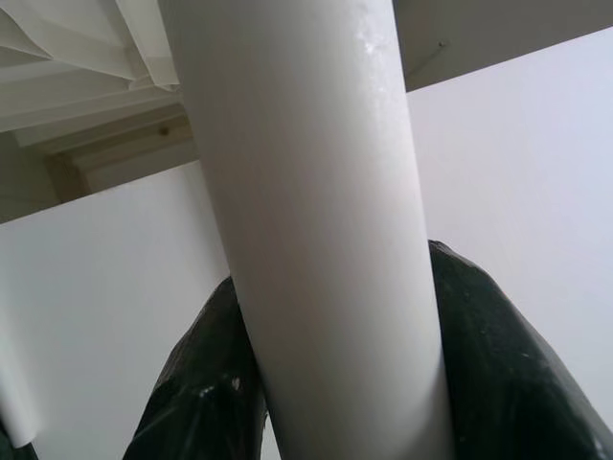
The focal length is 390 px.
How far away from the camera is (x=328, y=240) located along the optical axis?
2.20 inches

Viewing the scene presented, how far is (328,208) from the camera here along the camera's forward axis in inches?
2.19

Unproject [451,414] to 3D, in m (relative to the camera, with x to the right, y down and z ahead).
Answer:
(0.024, 0.031, 0.064)

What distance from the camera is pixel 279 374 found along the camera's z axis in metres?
0.064

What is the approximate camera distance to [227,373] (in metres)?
0.060

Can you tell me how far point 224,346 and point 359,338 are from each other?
0.022 meters

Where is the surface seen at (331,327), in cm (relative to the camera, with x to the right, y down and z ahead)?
(0.4, 1.5, 5.7)

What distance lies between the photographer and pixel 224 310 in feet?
0.229

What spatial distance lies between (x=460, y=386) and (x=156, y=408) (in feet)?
0.154

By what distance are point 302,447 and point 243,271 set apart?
0.031m

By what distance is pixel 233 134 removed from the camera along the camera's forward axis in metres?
0.058

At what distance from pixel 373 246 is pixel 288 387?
0.027 meters

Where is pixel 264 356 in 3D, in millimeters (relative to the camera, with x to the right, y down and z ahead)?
(-7, 21, 64)

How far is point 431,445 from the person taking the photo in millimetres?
61

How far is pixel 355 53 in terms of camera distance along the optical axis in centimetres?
5.5

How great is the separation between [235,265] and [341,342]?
2.1cm

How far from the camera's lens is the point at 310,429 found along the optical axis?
63 millimetres
